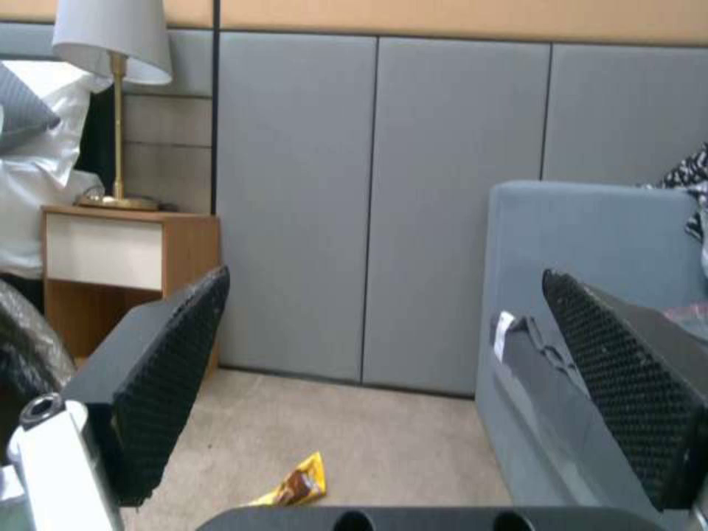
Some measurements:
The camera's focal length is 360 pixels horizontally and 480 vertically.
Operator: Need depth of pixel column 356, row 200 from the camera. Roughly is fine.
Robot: 126cm
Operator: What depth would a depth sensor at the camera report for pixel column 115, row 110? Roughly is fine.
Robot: 118cm
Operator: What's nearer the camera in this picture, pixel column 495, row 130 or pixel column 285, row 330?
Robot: Pixel column 495, row 130
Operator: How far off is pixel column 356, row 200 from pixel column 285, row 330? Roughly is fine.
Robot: 45cm
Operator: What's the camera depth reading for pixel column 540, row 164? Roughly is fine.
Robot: 116cm
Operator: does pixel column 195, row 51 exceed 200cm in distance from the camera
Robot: No
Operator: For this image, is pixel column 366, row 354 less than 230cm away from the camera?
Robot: Yes
